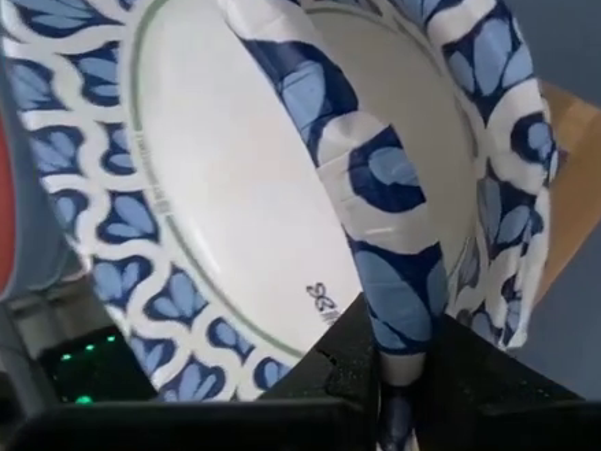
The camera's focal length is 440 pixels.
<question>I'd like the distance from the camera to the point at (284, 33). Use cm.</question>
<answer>6.9 cm from the camera.</answer>
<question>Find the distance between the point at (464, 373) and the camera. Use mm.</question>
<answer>Estimated at 63 mm.</answer>
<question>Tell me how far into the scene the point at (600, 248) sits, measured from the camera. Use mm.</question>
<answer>Close to 300 mm.</answer>
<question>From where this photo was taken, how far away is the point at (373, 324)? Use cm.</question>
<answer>It's about 7.6 cm away.</answer>
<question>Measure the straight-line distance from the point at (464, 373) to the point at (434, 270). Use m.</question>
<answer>My estimate is 0.018 m.</answer>
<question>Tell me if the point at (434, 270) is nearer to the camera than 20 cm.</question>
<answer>yes</answer>
